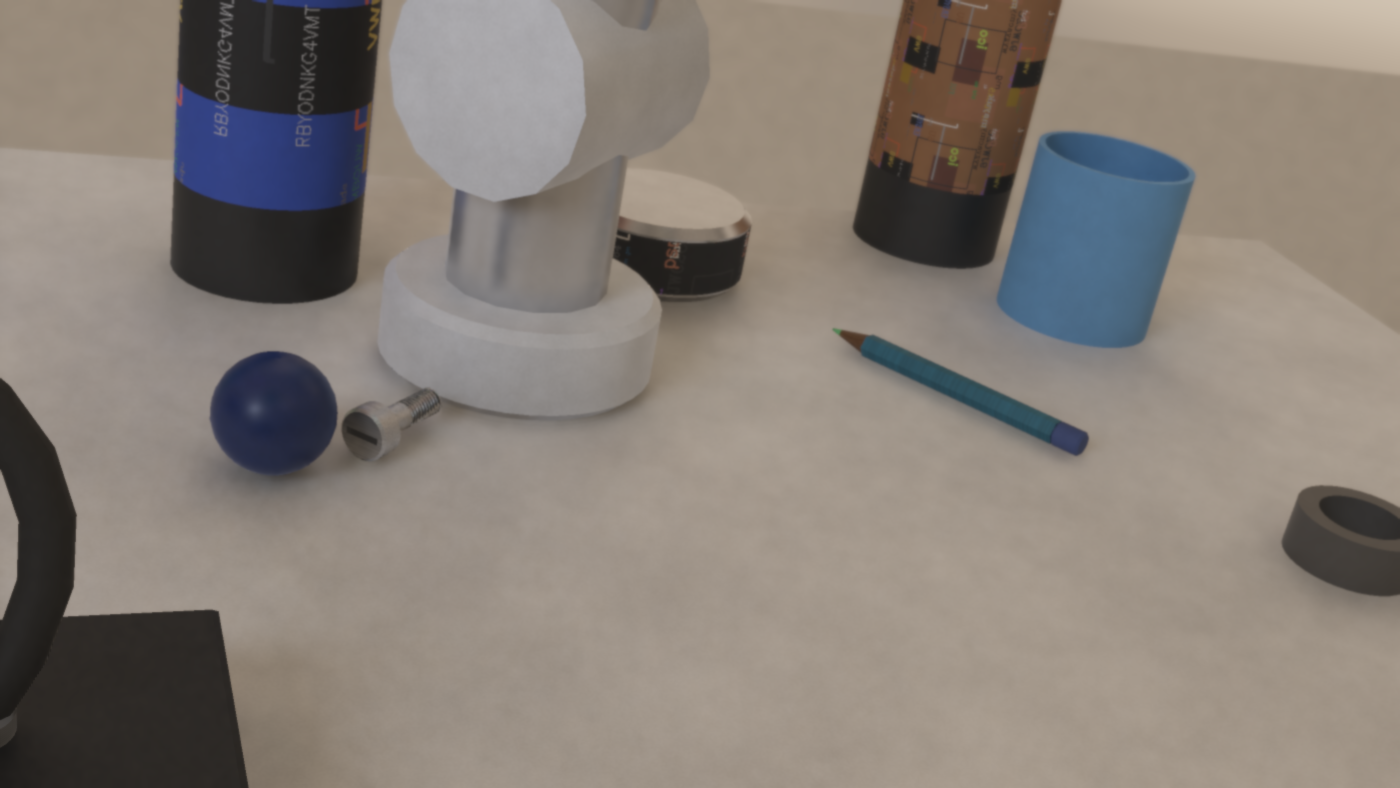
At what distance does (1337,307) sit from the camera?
0.892m

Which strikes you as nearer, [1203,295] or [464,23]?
[464,23]

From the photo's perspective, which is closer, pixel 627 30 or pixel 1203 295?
pixel 627 30

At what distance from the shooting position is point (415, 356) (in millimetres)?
606

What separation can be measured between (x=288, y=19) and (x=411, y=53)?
2.63 inches

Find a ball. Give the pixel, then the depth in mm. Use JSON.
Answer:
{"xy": [273, 413], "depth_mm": 518}

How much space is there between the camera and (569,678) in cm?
46.9

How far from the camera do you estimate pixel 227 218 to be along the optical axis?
646 millimetres

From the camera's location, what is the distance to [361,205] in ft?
2.230

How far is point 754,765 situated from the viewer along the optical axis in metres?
0.448

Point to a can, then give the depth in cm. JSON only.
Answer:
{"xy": [681, 235], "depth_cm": 72.0}

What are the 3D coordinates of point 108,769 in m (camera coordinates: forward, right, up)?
(0.357, -0.127, -0.081)

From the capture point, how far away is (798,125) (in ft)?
13.113

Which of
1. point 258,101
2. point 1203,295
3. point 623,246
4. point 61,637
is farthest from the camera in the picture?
point 1203,295

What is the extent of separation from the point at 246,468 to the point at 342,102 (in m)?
0.175

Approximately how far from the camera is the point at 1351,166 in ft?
15.075

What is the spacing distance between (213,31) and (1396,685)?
18.75 inches

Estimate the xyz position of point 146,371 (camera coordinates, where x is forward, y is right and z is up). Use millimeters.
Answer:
(592, -198, 8)

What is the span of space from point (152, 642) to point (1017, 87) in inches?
21.23
